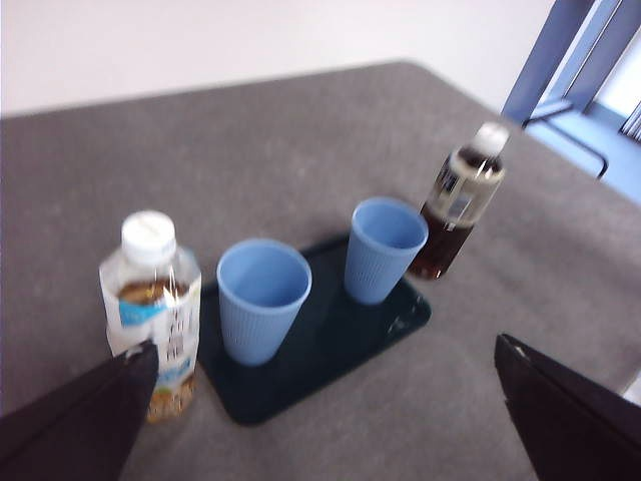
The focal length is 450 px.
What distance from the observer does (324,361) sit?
48.0 centimetres

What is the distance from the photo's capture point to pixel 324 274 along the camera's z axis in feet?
1.868

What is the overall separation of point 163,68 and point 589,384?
816mm

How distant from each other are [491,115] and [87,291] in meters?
0.887

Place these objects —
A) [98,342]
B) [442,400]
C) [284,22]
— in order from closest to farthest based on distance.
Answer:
[98,342], [442,400], [284,22]

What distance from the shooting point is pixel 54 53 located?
2.123ft

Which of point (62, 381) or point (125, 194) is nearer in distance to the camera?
point (62, 381)

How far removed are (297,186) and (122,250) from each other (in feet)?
1.391

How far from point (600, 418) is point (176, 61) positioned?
83.0 cm

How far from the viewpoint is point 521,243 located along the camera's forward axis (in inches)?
28.00

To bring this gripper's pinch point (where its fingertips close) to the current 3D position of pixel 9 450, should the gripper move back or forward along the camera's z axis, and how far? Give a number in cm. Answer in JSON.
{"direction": "back", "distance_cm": 4.9}

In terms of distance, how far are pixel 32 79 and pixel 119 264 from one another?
1.727 feet

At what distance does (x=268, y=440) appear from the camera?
0.414 m

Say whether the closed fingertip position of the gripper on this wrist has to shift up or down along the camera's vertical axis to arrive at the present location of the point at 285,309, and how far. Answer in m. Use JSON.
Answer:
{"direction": "down", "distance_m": 0.027}

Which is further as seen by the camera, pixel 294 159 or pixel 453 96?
pixel 453 96

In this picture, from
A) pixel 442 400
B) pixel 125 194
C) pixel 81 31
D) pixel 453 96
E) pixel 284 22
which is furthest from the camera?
pixel 453 96

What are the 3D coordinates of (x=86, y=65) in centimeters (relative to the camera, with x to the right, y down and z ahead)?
(-36.3, -26.4, 68.7)

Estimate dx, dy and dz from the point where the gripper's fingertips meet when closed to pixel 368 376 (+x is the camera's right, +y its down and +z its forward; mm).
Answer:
(42, 114, 361)

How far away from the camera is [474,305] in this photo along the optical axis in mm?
594

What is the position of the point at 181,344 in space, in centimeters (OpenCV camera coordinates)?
(-10.7, 7.6, 33.4)

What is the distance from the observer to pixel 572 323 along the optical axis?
608 mm

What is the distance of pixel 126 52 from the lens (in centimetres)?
71.2

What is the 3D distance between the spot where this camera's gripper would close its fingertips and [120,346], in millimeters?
242

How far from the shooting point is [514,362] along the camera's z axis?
0.357 ft

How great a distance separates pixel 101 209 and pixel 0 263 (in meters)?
0.124

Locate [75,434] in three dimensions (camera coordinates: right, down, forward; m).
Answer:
(-0.049, 0.038, 0.089)

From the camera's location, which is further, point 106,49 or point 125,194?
point 106,49
